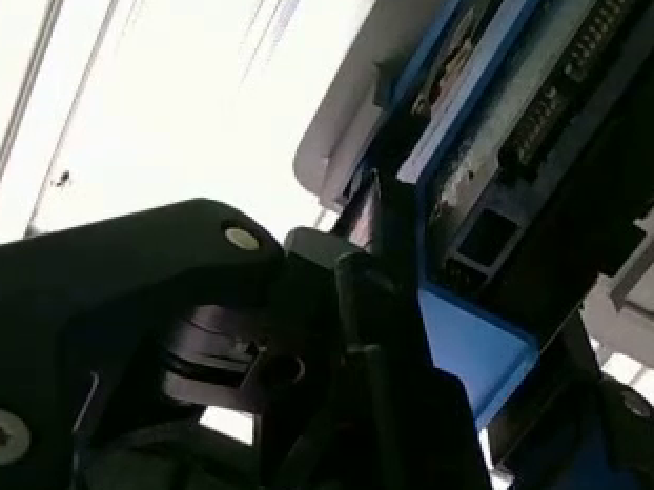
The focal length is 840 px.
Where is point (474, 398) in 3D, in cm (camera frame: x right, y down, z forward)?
(2.2, 2.3, 12.3)

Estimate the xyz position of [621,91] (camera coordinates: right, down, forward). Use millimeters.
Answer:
(39, -20, 110)

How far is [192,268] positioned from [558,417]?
2.29 inches

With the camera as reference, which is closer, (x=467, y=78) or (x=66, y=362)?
(x=66, y=362)

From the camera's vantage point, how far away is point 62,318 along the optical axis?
3.30 inches

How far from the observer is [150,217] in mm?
105

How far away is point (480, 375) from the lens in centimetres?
12.1

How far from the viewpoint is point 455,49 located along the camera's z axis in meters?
0.18

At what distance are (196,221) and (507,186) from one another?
4.4 centimetres

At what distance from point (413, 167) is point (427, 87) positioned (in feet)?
0.12

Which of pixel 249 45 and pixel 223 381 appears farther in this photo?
pixel 249 45

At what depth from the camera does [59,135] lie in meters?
0.29

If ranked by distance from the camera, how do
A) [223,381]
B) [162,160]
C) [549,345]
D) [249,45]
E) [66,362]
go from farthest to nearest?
1. [162,160]
2. [249,45]
3. [549,345]
4. [223,381]
5. [66,362]

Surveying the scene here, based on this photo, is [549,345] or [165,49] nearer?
[549,345]

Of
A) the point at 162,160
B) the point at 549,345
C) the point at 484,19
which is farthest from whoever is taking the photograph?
the point at 162,160

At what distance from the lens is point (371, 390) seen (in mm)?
87

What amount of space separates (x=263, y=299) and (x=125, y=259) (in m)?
0.02

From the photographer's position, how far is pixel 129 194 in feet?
0.97

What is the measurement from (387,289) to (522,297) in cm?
2.2

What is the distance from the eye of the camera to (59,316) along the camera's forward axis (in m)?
0.08

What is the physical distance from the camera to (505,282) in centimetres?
12.1

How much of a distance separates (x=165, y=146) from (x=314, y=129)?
51mm

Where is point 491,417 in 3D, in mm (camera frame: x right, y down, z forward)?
(25, 26, 123)
